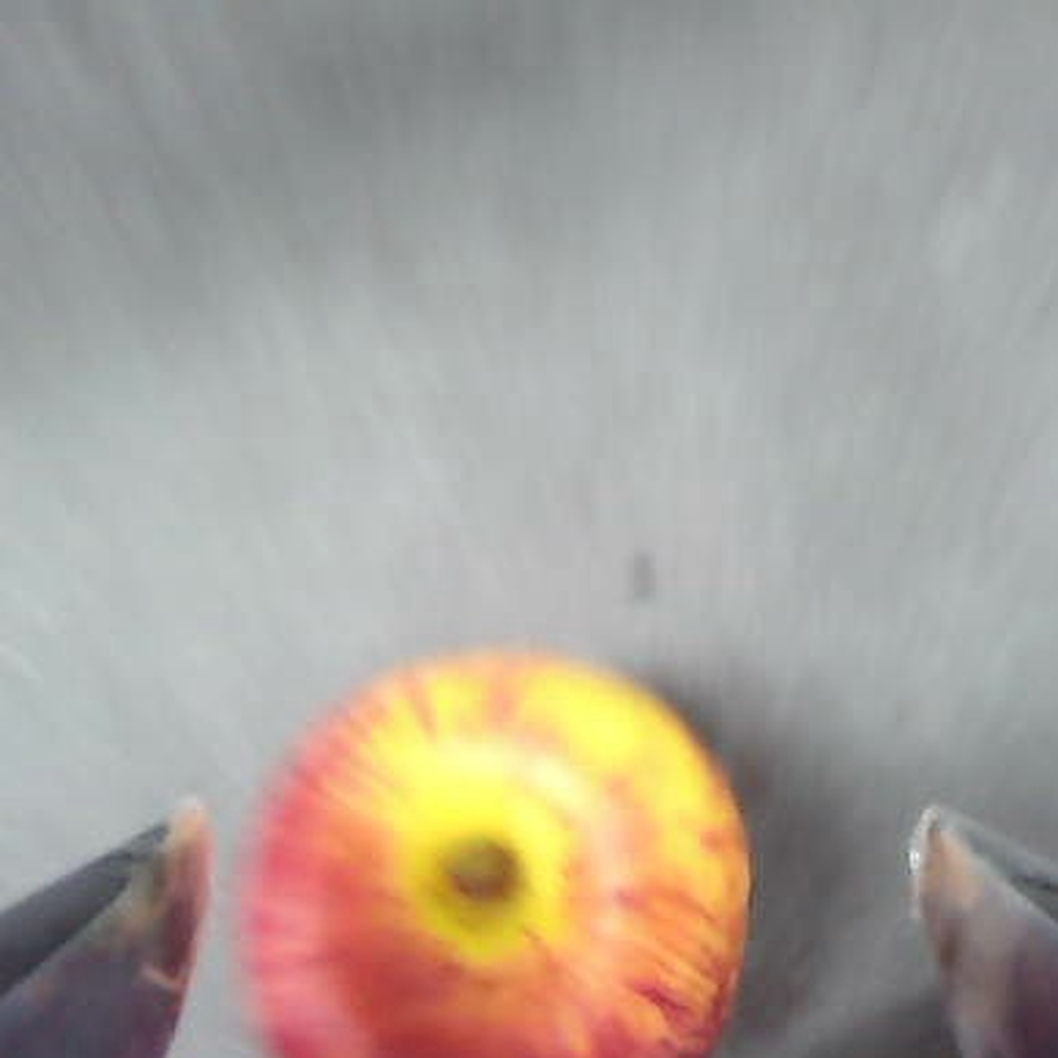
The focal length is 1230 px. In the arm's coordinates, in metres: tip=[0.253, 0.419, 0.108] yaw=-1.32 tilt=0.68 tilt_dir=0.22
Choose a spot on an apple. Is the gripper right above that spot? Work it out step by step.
Apple: pixel (496, 878)
Where the gripper would land: (561, 867)
Offset right in the image ≈ -0.008 m
Offset up in the image ≈ -0.001 m
Image right, in the arm's axes = (cos(yaw), sin(yaw)) = (cos(-1.32), sin(-1.32)) = (0.248, -0.969)
Image up, in the arm's axes = (-sin(yaw), cos(yaw)) = (0.969, 0.248)
Move = offset right · image right + offset up · image up = -0.008 · (0.248, -0.969) + (-0.001) · (0.969, 0.248) = (-0.003, 0.008) m
Goal = tip + move = (0.253, 0.419) + (-0.003, 0.008) = (0.250, 0.427) m
Length of the move = √((-0.003)² + 0.008²) = 0.009 m
Lined up (within 0.02 m)? 0.009 < 0.02, so yes
